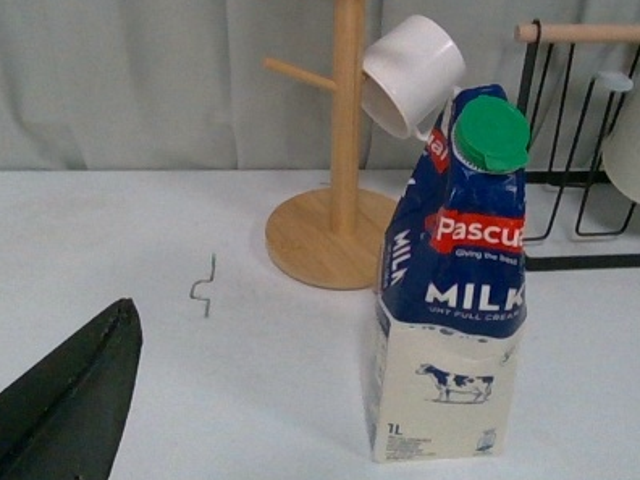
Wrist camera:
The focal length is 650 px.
What's the sideways correction so the jaws line up with the milk at [448, 285]? A rough figure will do.
Answer:
Right by 4 centimeters.
What is the depth value of the milk at [448, 285]? A rough figure will do.
Answer:
28 centimeters.
